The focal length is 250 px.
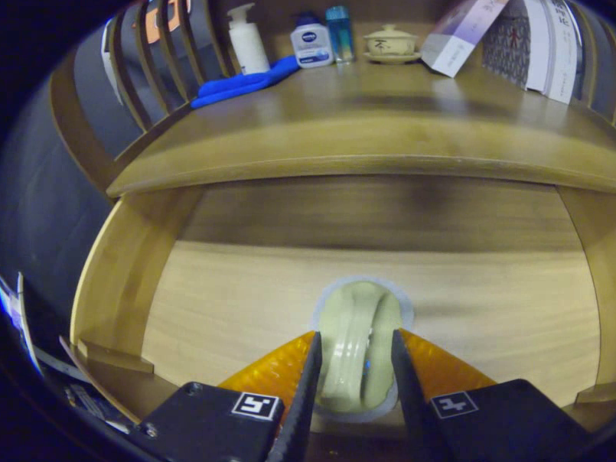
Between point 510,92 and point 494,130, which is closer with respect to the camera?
point 494,130

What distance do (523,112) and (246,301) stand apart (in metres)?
0.314

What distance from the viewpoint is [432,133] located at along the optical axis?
0.122 metres

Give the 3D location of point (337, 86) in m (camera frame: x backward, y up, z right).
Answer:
(-0.217, 0.172, 0.022)

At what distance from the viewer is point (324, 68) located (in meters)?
0.297

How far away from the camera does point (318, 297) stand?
203mm

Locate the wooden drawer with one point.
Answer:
(120, 278)

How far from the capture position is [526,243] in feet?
0.565

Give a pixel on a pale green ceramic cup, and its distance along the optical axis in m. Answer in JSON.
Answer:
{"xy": [357, 323], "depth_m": 0.139}

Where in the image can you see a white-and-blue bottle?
(311, 45)

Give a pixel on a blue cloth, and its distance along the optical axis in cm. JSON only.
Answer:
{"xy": [242, 82], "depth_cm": 27.2}

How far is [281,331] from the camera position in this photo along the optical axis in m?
0.193

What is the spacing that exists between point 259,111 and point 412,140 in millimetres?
153

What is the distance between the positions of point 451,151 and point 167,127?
13.18 inches

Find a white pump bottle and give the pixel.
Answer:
(247, 41)

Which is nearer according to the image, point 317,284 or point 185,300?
point 317,284

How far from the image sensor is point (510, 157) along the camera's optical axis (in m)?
0.096

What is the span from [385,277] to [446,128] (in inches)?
5.53

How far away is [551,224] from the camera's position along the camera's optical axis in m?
0.173

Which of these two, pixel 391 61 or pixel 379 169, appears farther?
pixel 391 61

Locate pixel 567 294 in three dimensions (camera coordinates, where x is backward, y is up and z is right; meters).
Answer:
(-0.125, -0.065, 0.230)

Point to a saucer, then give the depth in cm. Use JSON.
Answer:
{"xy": [392, 60], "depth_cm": 25.3}

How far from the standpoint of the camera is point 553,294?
133mm
